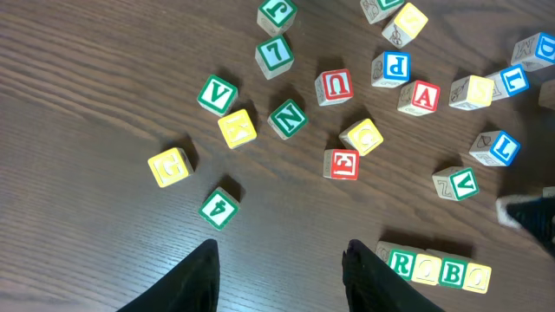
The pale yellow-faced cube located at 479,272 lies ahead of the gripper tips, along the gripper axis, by 0.15 meters.
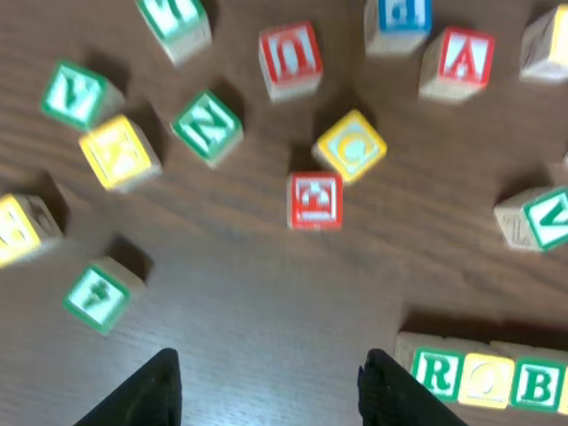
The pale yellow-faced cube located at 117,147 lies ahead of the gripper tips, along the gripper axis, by 0.15 meters.
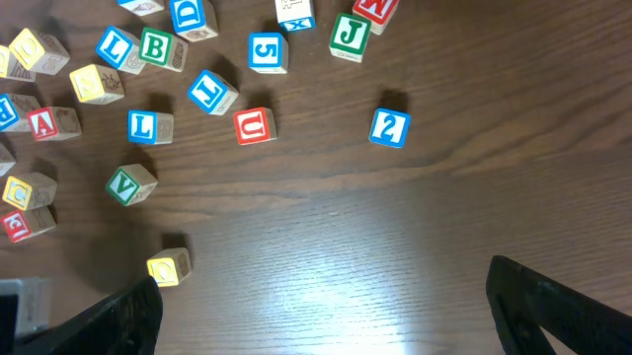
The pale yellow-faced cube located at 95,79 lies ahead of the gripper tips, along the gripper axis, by 0.24 meters.
